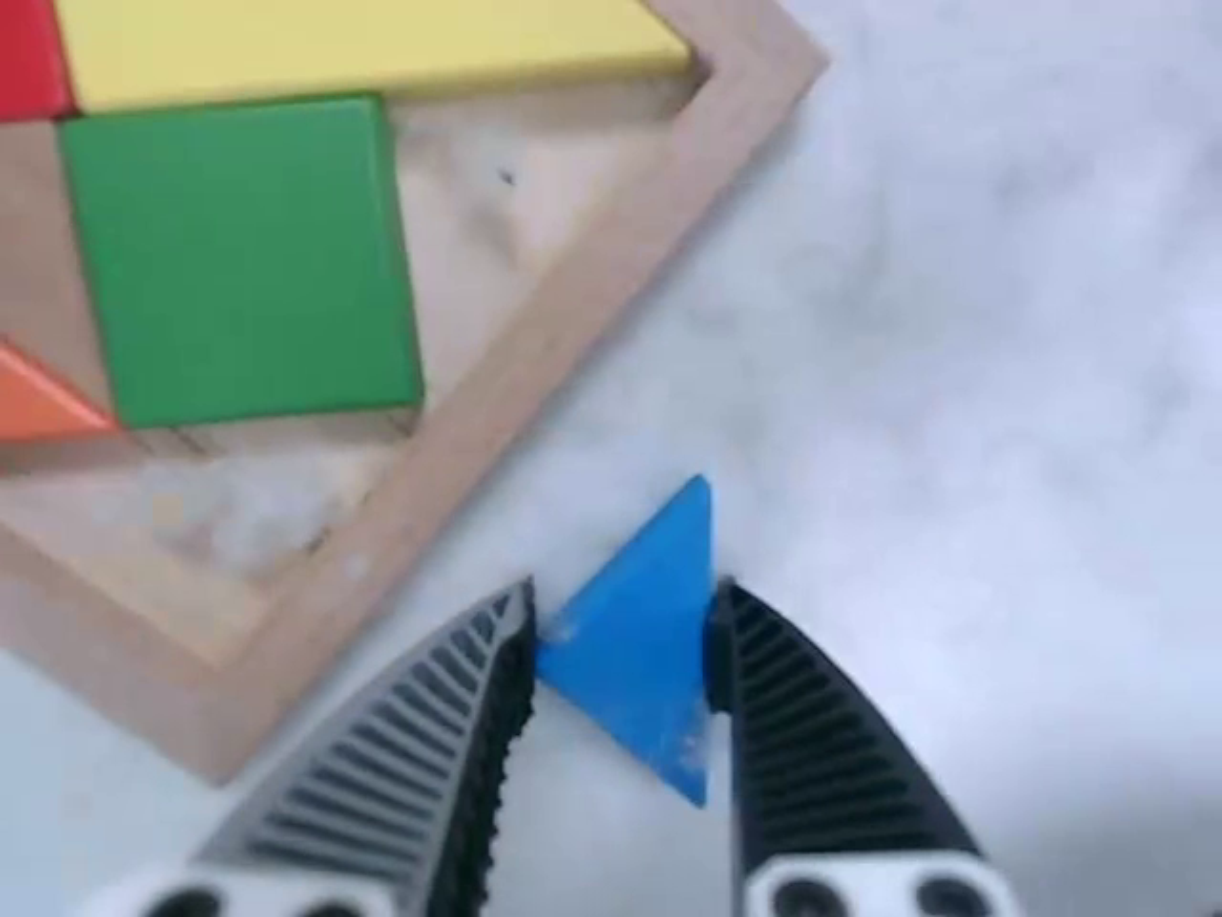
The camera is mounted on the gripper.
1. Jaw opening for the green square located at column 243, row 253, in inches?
It's about 1.4 inches across.
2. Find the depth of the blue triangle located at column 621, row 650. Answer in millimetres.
The blue triangle located at column 621, row 650 sits about 105 millimetres away.
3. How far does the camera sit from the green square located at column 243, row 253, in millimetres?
99 millimetres.
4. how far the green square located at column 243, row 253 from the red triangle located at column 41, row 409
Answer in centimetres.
roughly 3.2 centimetres
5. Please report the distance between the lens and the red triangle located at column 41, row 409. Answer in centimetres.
10.4 centimetres or so.
